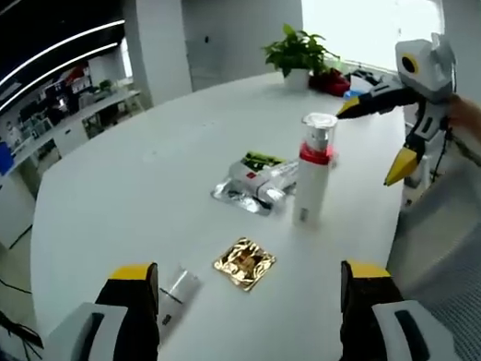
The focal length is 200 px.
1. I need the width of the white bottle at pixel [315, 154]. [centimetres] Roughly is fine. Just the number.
4
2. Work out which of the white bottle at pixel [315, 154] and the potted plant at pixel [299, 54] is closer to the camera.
white bottle
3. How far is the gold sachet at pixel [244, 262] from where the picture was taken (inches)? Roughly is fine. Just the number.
10
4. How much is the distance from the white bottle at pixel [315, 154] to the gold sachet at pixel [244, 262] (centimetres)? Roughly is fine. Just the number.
17
